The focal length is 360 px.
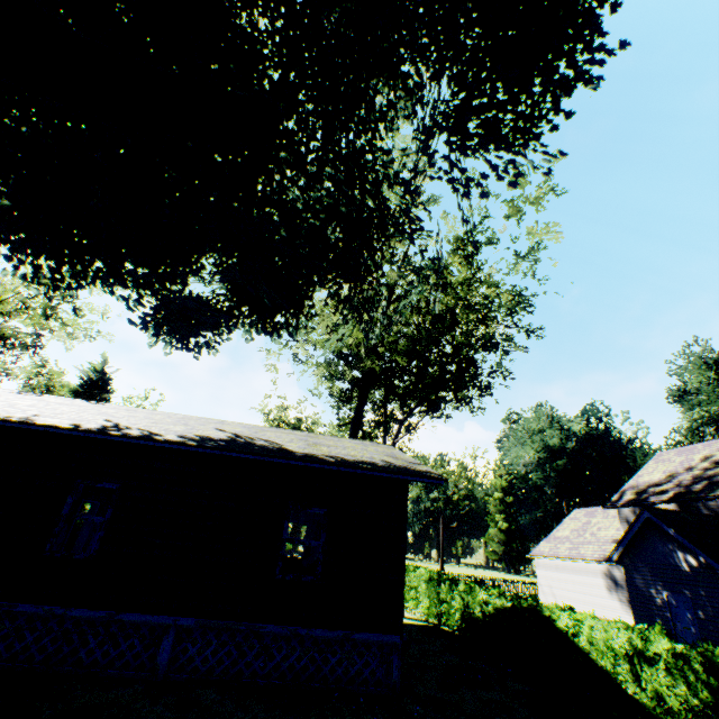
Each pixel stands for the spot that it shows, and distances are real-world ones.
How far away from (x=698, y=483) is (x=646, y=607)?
8.59 meters

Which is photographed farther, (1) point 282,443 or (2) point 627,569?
(2) point 627,569

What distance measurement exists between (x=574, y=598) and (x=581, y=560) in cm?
304

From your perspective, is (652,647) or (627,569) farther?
(627,569)

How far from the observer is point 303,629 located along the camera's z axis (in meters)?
7.95

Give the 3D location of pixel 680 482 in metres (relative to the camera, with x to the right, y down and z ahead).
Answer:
(19.67, 7.54, 22.05)

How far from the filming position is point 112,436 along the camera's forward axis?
7.93 metres

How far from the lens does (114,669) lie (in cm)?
729

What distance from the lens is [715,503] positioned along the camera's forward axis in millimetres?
19047

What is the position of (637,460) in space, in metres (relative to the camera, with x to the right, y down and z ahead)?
(41.21, 14.90, 53.28)

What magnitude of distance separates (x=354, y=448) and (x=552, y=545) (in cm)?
2901

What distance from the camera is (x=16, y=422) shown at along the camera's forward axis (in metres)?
7.71

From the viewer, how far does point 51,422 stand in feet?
26.1

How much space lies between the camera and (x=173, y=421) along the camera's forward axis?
38.2 feet

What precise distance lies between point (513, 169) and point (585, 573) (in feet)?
96.5

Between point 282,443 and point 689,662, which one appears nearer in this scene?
point 689,662

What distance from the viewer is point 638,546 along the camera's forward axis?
691 inches

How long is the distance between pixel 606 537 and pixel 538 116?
99.5 ft

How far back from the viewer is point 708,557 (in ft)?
46.4

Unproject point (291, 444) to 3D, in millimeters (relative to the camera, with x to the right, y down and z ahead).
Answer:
(-2006, 2503, 10609)

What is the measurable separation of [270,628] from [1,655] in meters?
5.67

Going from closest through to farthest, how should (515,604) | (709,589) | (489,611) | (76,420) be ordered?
(76,420) → (515,604) → (489,611) → (709,589)

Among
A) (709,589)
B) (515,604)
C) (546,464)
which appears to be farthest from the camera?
(546,464)
